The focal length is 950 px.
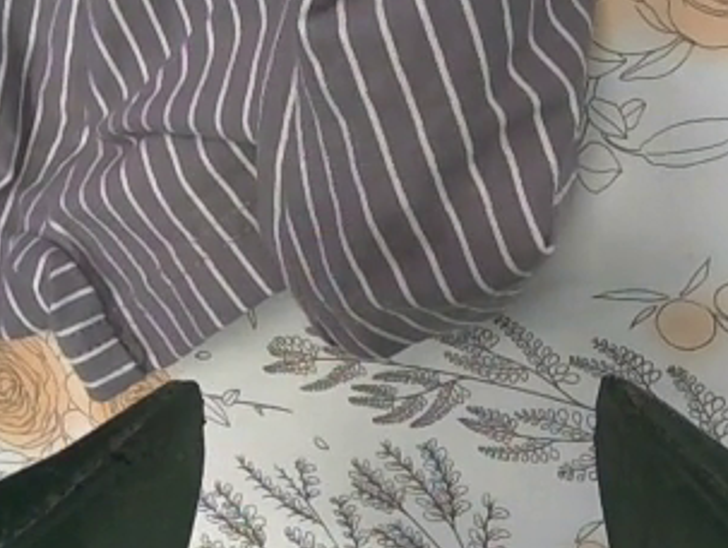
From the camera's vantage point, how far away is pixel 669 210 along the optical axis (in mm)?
179

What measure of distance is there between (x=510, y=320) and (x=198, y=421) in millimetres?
78

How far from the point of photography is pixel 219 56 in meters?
0.20

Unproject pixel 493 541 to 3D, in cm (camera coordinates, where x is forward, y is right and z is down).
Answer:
(21.7, 3.0, 6.2)

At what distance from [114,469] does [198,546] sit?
157 millimetres

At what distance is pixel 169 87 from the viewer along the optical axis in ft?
0.67

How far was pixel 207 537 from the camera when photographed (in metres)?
0.25

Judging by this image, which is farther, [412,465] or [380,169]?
[412,465]

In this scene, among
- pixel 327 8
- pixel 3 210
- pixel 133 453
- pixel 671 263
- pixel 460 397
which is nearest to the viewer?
pixel 133 453

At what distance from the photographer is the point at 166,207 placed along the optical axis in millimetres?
197

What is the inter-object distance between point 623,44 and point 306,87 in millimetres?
60

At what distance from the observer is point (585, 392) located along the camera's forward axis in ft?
0.65

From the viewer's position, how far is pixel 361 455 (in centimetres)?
22.4

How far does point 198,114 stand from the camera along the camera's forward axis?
19.5cm

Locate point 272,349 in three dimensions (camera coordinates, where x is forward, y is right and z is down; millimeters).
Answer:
(224, -21, 18)

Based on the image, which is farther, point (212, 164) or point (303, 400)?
point (303, 400)

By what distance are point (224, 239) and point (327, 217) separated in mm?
34

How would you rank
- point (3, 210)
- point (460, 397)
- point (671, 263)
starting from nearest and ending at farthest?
point (671, 263) → point (460, 397) → point (3, 210)

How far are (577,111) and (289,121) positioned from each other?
0.165ft

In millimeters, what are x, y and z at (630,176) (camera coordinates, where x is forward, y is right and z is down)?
(179, 51, -19)

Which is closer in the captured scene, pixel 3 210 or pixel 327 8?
pixel 327 8

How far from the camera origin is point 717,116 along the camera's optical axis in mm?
170

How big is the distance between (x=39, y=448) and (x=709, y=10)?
0.669 ft
